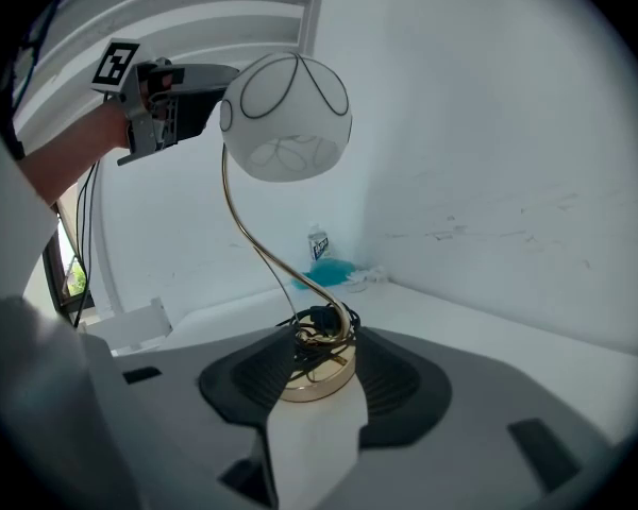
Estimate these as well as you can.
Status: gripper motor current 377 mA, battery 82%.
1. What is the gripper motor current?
The gripper motor current is 377 mA.
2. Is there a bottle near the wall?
Yes, there is.
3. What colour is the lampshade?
The lampshade is white with dark curved lines.
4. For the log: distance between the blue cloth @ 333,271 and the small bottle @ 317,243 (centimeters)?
~10.6 cm.
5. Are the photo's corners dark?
Yes, the corners are darkened, as with a wide-angle lens.
